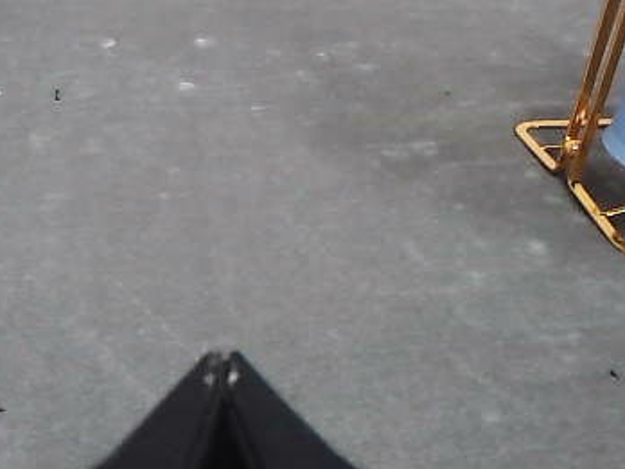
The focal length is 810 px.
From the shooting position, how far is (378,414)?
28.4 centimetres

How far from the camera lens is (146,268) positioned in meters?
0.34

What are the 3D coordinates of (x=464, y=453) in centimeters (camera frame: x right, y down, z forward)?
(4.9, 7.1, 27.4)

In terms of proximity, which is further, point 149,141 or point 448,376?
point 149,141

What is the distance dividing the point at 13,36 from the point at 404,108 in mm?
264

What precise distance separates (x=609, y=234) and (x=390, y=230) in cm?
9.8

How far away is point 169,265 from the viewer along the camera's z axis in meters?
0.34

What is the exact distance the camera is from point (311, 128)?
45.3 centimetres

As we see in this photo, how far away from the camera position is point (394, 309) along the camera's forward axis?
330 millimetres

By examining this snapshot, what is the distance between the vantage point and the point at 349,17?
1.970ft

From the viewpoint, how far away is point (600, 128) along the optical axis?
474mm

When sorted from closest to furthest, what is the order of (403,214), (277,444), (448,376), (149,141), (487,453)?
(277,444) < (487,453) < (448,376) < (403,214) < (149,141)

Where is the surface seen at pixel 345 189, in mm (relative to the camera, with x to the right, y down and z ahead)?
(16, -22, 403)

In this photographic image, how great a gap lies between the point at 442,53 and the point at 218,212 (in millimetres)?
249

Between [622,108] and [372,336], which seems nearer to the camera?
[372,336]

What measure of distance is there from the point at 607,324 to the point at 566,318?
0.051 ft

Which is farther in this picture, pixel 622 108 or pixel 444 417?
pixel 622 108

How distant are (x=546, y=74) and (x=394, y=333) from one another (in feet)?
0.94

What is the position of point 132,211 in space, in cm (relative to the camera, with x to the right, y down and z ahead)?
(-8.3, -1.1, 36.9)

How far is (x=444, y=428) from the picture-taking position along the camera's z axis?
0.927ft

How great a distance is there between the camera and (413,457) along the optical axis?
27.1cm

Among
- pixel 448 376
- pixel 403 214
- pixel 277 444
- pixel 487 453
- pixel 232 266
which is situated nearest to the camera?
pixel 277 444

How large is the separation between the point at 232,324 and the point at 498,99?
26.2 centimetres
